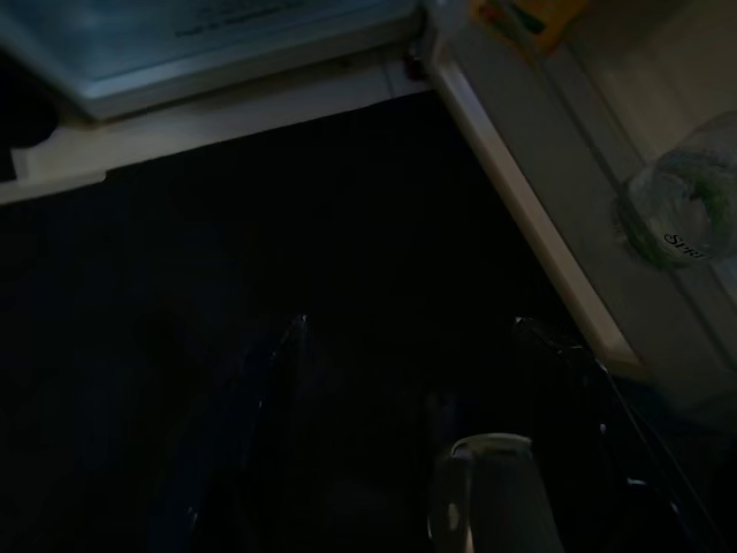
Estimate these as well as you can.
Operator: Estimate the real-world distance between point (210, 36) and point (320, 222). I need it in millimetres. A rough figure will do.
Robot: roughly 220 mm
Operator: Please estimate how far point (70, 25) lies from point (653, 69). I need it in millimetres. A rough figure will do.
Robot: Just about 507 mm.
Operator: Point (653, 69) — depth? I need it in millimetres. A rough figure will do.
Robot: Roughly 331 mm.
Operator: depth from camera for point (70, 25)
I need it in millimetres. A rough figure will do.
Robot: About 441 mm from the camera.
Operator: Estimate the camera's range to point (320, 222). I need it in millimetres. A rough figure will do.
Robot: Somewhere near 530 mm.
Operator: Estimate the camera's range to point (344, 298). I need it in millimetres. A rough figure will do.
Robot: It's about 523 mm away.
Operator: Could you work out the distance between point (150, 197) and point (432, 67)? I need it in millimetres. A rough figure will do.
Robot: Close to 349 mm.
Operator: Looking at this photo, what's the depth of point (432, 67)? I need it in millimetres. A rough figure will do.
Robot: Estimated at 510 mm.
